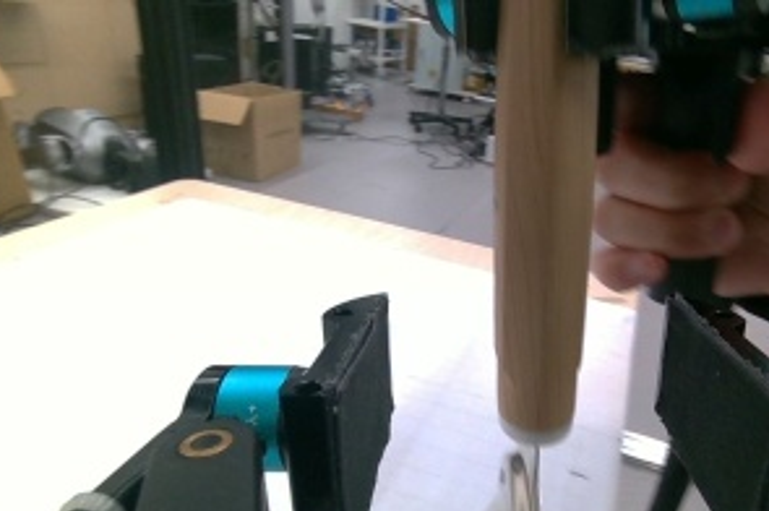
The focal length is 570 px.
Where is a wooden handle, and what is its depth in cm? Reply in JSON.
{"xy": [535, 189], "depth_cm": 11.9}
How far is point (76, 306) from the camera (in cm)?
42.0
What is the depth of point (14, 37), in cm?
226.1
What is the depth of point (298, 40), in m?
3.55
